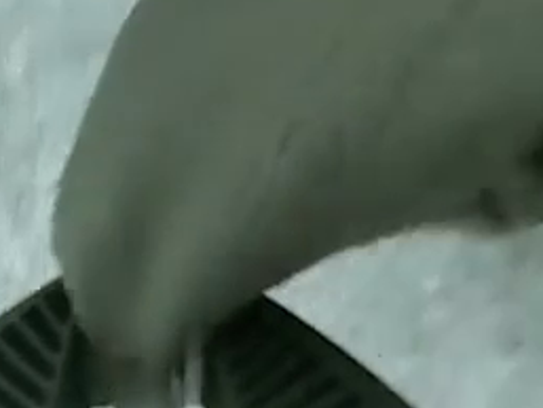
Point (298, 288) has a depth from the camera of twenty-three centimetres.
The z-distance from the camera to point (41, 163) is twenty-two centimetres.
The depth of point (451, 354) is twenty-four centimetres.
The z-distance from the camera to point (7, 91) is twenty-two centimetres.
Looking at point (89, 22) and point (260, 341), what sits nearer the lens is point (260, 341).
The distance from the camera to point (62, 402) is ten centimetres.
